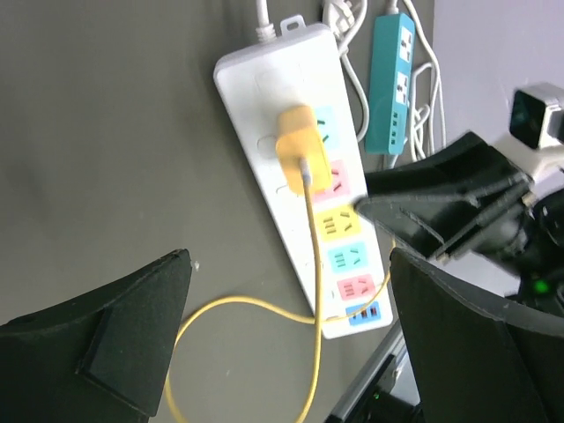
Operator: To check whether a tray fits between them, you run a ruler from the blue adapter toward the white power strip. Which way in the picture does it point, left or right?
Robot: left
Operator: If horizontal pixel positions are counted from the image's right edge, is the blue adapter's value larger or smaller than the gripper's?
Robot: smaller
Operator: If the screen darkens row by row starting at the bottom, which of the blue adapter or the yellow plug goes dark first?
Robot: the yellow plug
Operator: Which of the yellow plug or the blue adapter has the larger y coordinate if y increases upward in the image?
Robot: the blue adapter
